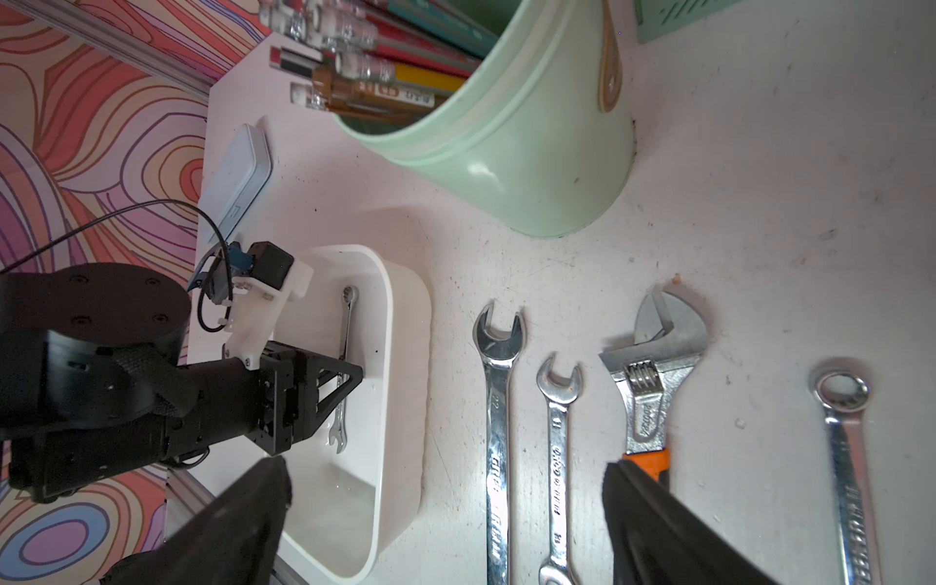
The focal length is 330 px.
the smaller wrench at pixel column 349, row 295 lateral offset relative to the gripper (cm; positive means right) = -11.8
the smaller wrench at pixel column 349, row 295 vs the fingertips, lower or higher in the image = higher
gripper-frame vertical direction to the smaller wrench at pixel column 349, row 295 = down
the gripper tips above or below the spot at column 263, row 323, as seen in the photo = below
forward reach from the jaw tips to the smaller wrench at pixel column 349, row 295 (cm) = 26.0
